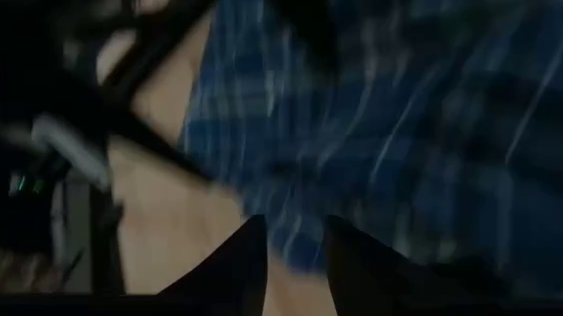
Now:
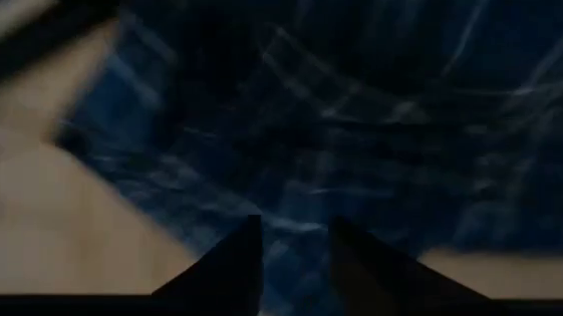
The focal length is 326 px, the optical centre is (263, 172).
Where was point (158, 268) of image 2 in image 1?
hidden
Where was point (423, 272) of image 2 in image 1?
on the gripper
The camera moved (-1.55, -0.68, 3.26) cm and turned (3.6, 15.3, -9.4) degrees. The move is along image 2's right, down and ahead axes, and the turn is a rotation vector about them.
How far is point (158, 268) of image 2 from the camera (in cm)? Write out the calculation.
Same point in image 1: hidden, so can't triangulate
Estimated depth ≈ 25.1 cm
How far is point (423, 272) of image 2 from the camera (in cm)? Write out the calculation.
Same point in image 1: it moves with the camera, so can't triangulate
Estimated depth ≈ 6.7 cm
